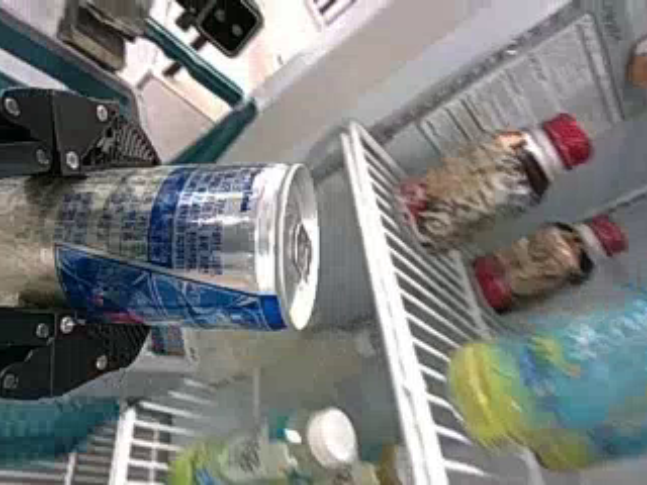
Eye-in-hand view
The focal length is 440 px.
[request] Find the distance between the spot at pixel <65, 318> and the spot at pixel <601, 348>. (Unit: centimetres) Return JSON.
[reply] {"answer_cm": 24.1}
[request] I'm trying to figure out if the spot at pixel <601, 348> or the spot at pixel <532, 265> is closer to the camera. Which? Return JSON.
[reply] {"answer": "spot at pixel <601, 348>"}
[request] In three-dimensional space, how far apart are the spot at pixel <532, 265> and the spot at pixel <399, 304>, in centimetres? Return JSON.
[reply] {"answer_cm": 21.1}
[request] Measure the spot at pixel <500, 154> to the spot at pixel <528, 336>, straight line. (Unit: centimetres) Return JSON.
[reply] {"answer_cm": 12.3}
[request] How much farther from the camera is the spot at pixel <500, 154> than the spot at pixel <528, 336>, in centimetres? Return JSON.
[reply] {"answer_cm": 4.9}
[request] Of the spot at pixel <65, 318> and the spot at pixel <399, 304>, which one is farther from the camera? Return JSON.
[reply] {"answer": "spot at pixel <399, 304>"}
